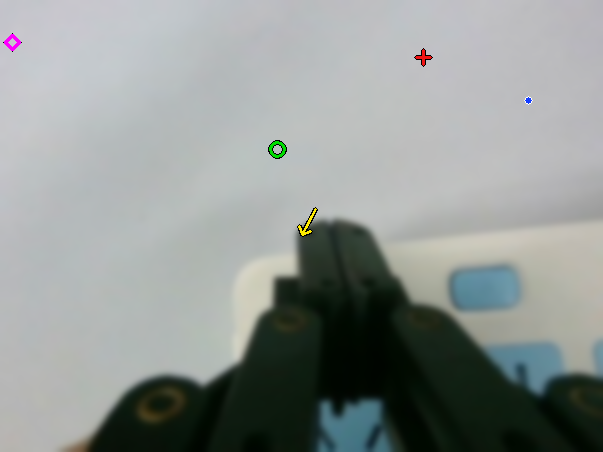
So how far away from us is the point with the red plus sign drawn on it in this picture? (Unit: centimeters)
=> about 16 cm
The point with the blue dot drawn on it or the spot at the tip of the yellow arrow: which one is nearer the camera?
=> the spot at the tip of the yellow arrow
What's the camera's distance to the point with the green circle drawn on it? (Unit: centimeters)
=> about 16 cm
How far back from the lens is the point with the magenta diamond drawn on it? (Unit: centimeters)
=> about 19 cm
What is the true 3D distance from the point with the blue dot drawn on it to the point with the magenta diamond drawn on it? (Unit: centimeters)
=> about 22 cm
